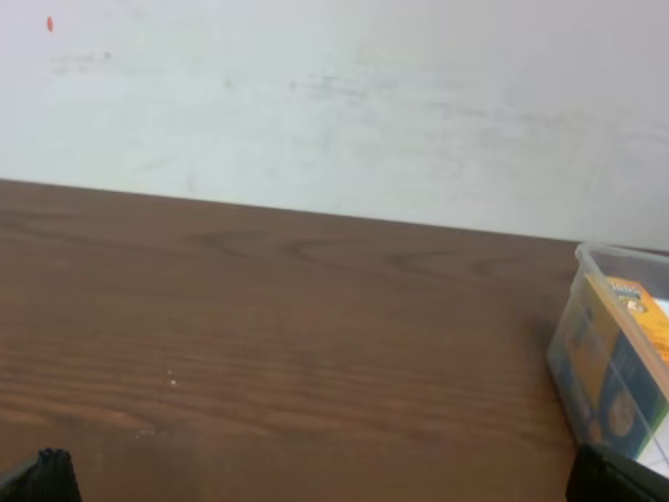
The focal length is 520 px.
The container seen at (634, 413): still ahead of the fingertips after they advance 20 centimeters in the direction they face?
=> no
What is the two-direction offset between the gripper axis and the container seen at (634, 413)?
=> 18.6 centimeters right and 12.1 centimeters down
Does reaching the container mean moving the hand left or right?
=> right
